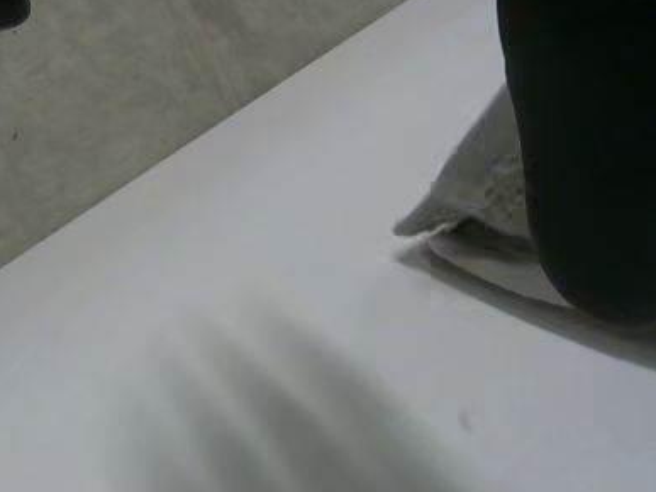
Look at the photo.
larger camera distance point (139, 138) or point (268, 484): point (139, 138)
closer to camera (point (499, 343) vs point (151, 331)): point (499, 343)
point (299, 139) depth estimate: 537 mm
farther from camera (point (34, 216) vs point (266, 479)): point (34, 216)
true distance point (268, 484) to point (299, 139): 339 mm
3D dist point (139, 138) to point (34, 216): 130 mm
